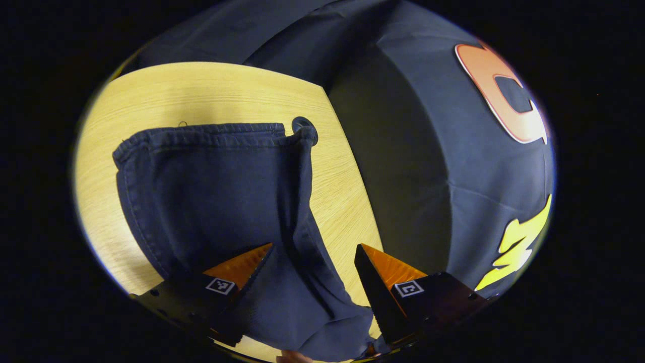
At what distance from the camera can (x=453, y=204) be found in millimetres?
229

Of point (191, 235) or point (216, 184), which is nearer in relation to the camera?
point (191, 235)

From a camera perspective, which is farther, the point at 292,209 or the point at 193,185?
the point at 292,209

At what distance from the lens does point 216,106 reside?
4.91 inches

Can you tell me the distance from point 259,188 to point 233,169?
3.3 cm

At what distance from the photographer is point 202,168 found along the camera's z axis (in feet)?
0.34

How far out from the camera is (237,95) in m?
0.15

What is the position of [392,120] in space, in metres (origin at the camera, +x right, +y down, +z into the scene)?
(0.130, -0.132, 0.254)

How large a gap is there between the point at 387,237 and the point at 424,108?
33.7cm

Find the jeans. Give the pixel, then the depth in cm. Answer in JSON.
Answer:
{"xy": [211, 186], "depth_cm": 10.9}

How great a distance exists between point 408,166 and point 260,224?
10.52 inches

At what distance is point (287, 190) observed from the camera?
16.7 cm

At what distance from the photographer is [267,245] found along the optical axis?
0.427ft

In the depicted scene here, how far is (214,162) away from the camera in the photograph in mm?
113

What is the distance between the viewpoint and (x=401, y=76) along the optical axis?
19.9 cm

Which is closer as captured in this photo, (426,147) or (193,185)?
(193,185)

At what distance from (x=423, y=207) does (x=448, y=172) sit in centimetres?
9.5

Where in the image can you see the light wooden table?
[151, 91]

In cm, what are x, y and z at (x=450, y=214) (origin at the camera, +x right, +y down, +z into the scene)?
(25.2, 6.6, 23.5)
